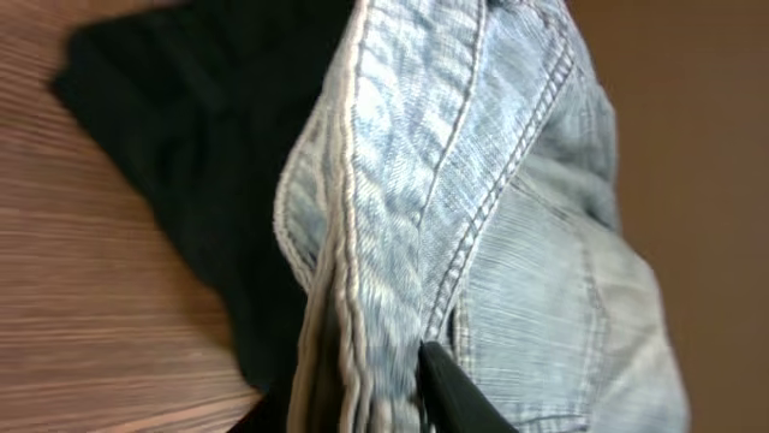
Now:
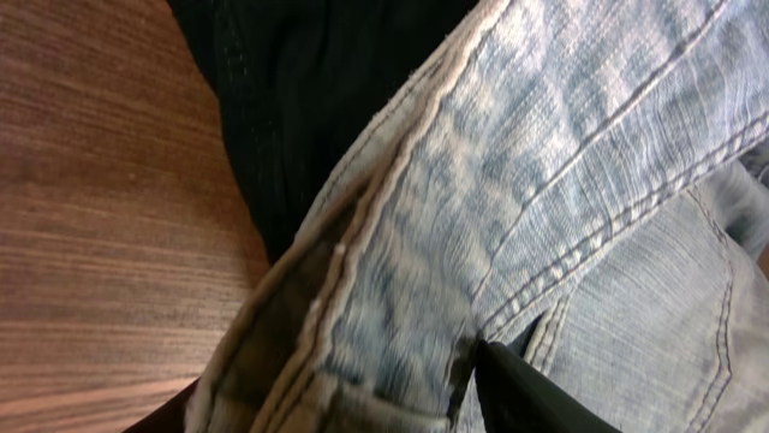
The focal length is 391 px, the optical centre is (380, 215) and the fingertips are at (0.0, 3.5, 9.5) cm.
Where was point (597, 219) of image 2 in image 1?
[464, 222]
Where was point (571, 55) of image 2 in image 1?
[403, 113]
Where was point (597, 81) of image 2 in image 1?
[426, 125]
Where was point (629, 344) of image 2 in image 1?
[526, 319]
